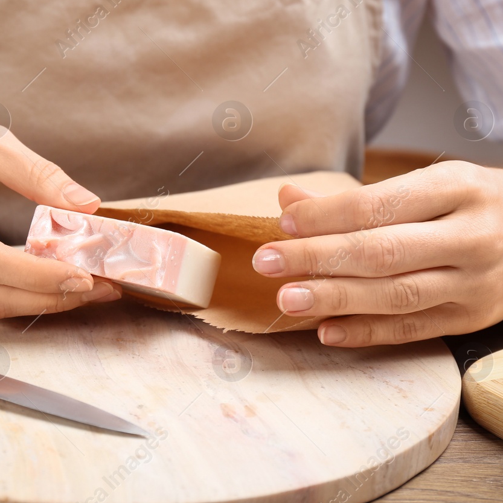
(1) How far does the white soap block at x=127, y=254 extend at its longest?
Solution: 8.4 centimeters
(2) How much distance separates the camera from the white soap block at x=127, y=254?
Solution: 40.9 centimeters
